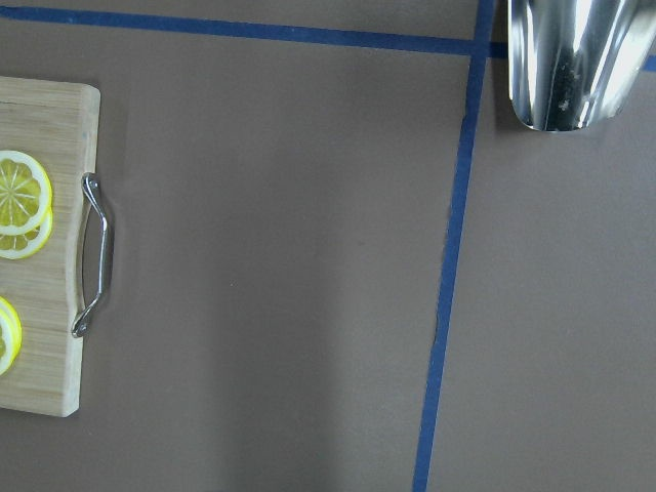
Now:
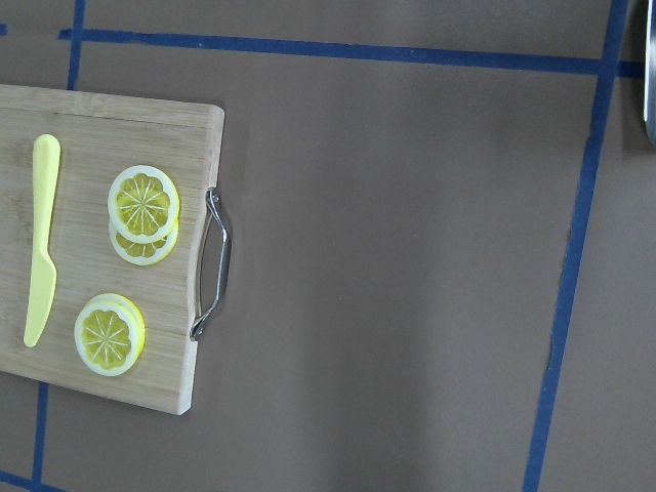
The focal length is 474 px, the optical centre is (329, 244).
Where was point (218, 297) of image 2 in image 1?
[101, 290]
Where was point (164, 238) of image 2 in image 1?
[36, 228]
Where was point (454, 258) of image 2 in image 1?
[342, 239]
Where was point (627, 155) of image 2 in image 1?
[499, 133]
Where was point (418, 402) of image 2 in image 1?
[313, 384]
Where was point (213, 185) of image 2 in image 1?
[91, 170]
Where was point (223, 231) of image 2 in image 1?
[103, 219]
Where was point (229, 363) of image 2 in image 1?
[117, 358]
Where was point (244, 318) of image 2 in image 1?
[132, 310]
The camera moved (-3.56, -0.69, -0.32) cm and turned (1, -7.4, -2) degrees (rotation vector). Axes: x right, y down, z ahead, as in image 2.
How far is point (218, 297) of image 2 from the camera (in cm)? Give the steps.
Same point in image 1: (101, 290)
Lens distortion: small
Corrected for the turn = (101, 290) rotated by (-1, 7.4, 2) degrees = (171, 289)
Disparity in x = 171 - 218 = -47 px
Pixels from centre = 171 - 329 = -158 px
Depth = (focal length * move right - pixels from centre * move ahead) / disparity = (474 * (-3.56) - (-158) * (-0.32)) / (-47) = (-1687.44 - 50.56) / (-47) = -1738 / (-47) = 37.0 cm
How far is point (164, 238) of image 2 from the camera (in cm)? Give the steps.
Same point in image 1: (36, 228)
Lens distortion: small
Corrected for the turn = (36, 228) rotated by (-1, 7.4, 2) degrees = (115, 229)
Disparity in x = 115 - 164 = -49 px
Pixels from centre = 115 - 329 = -214 px
Depth = (focal length * move right - pixels from centre * move ahead) / disparity = (474 * (-3.56) - (-214) * (-0.32)) / (-49) = (-1687.44 - 68.48) / (-49) = -1755.92 / (-49) = 35.8 cm
